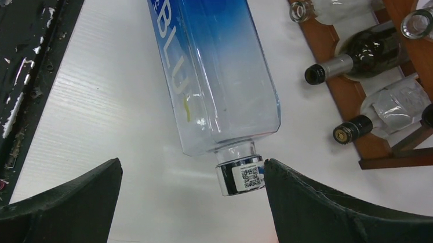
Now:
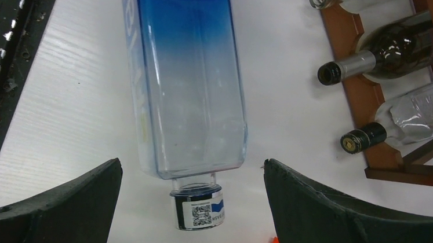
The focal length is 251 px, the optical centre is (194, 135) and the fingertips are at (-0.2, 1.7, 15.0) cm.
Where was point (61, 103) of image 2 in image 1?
[85, 105]
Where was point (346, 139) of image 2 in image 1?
[338, 130]
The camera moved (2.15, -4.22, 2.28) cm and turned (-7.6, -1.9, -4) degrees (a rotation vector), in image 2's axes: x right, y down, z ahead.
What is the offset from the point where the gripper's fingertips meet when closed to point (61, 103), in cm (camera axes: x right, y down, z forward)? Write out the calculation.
Match in image 1: (85, 105)
Lens distortion: small
Corrected for the turn = (85, 105) rotated by (7.6, 1.9, 4) degrees = (96, 64)
Disparity in y = 64 − 103 = -39 px
Pixels from centre = 64 − 135 = -71 px
Depth = (focal length × move down − pixels from centre × move ahead) ÷ disparity = (251 × (-4.22) − (-71) × 2.28) ÷ (-39) = (-1059.22 − (-161.88)) ÷ (-39) = -897.34 ÷ (-39) = 23.0 cm
Right of the camera = (x − centre x) × depth ÷ focal length = (61 − 194) × 23.0 ÷ 251 = -12.2 cm
Down from the camera = (y − centre y) × depth ÷ focal length = (103 − 135) × 23.0 ÷ 251 = -2.9 cm
Offset = (right, down, depth) − fingertips = (-12.2, -2.9, 23.0) − (-0.2, 1.7, 15.0) = (-12.0, -4.6, 8.0) cm
Between the fingers? no
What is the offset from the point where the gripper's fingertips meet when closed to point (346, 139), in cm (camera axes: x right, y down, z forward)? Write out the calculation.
Match in image 1: (338, 130)
Lens distortion: small
Corrected for the turn = (338, 130) rotated by (7.6, 1.9, 4) degrees = (352, 107)
Disparity in y = 107 − 139 = -32 px
Pixels from centre = 107 − 135 = -28 px
Depth = (focal length × move down − pixels from centre × move ahead) ÷ disparity = (251 × (-4.22) − (-28) × 2.28) ÷ (-32) = (-1059.22 − (-63.84)) ÷ (-32) = -995.38 ÷ (-32) = 31.1 cm
Right of the camera ≈ 19.0 cm
Down from the camera ≈ 0.4 cm
Offset = (right, down, depth) − fingertips = (19.0, 0.4, 31.1) − (-0.2, 1.7, 15.0) = (19.2, -1.3, 16.1) cm
Between the fingers? no
